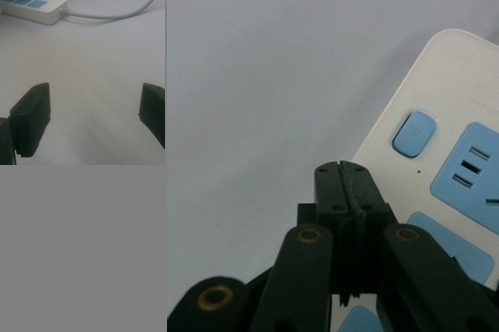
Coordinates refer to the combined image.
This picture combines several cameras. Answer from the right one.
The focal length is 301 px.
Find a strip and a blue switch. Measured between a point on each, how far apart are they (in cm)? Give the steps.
Strip: at (494, 125), depth: about 11.8 cm
Blue switch: at (412, 134), depth: about 12.0 cm
Difference across the image: about 3.2 cm
Depth difference = 12.0 - 11.8 = 0.2 cm
Total distance = sqrt(difference across the image^2 + depth difference^2) = sqrt(3.2^2 + 0.2^2) = 3.2 cm
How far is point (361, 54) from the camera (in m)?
0.163
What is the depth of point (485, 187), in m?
0.115
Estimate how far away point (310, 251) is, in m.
0.065
